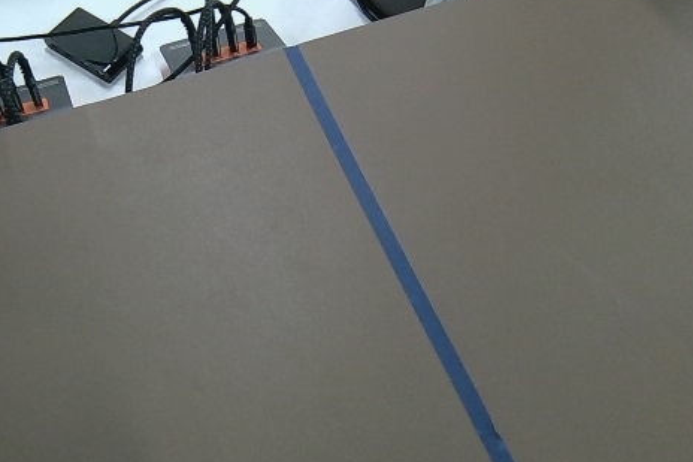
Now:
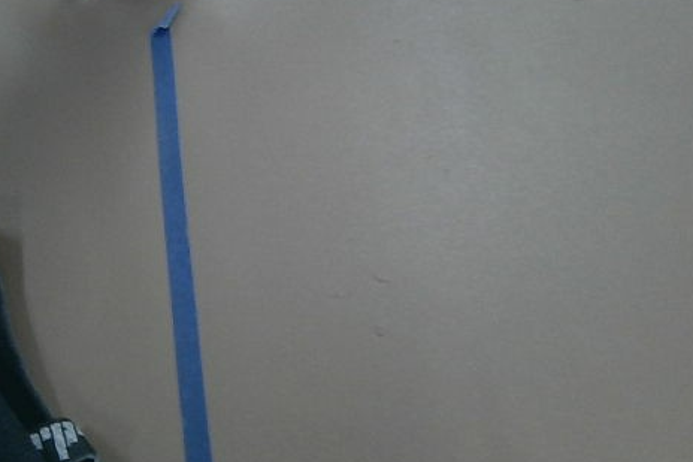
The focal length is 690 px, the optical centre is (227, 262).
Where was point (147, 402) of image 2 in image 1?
out of view
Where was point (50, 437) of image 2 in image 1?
out of view
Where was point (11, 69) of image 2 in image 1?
out of view
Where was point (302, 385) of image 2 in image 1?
out of view
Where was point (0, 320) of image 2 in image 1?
out of view
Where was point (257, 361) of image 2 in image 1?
out of view
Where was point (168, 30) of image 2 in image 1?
out of view
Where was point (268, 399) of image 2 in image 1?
out of view
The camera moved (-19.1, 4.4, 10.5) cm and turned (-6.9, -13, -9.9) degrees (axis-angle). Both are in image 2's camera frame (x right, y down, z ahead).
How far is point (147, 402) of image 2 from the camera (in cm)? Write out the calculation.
Match in image 1: out of view, so can't triangulate
Depth by eye: about 26.5 cm
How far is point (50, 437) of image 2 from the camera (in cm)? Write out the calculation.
Match in image 1: out of view, so can't triangulate
Depth by eye: about 25.5 cm
